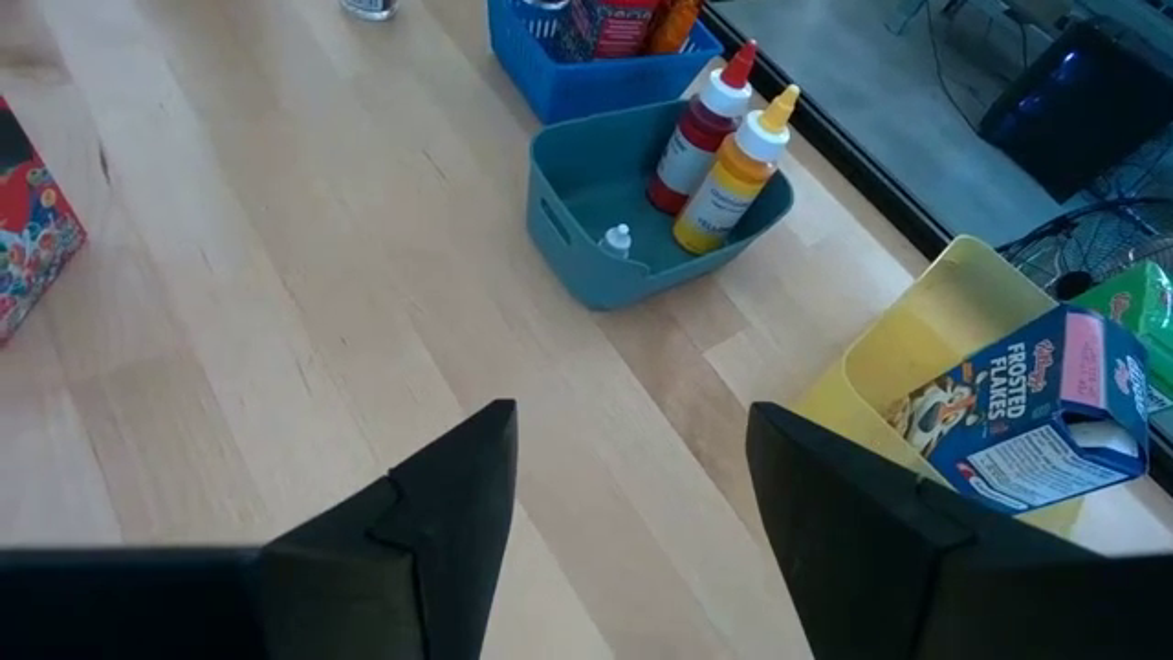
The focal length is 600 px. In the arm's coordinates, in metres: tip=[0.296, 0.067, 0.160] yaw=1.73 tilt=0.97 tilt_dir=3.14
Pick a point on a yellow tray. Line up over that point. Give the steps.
Yellow tray: pixel (919, 349)
Where the gripper would land: (509, 598)
Error right in the picture: about 0.268 m
Error up in the picture: about 0.169 m
Picture right, in the arm's axes = (cos(yaw), sin(yaw)) = (cos(1.73), sin(1.73)) = (-0.159, 0.987)
Picture up, in the arm's axes = (-sin(yaw), cos(yaw)) = (-0.987, -0.159)
Move = error right * picture right + error up * picture up = 0.268 * (-0.159, 0.987) + 0.169 * (-0.987, -0.159) = (-0.209, 0.238) m
Goal = tip + move = (0.296, 0.067) + (-0.209, 0.238) = (0.087, 0.305) m
Length of the move = sqrt((-0.209)^2 + 0.238^2) = 0.317 m
Already lined up (within 0.02 m)? 0.317 >= 0.02, so no
